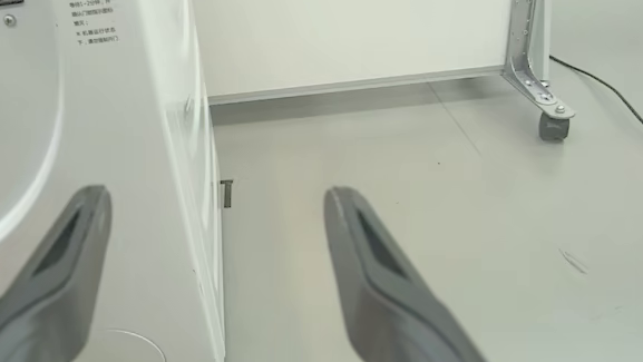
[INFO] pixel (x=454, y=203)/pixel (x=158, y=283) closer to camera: Pixel (x=158, y=283).
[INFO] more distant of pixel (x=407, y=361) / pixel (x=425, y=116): Pixel (x=425, y=116).
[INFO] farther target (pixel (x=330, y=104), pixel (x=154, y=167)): Pixel (x=330, y=104).
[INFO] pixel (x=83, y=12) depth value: 343 mm.
